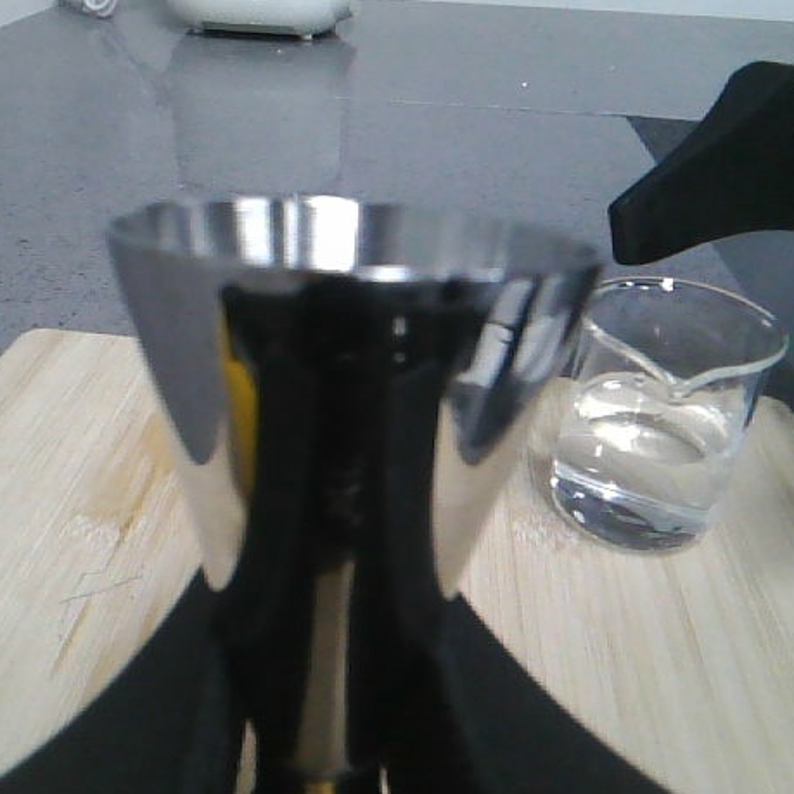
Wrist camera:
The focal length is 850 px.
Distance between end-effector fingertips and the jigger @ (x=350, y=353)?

6.6 centimeters.

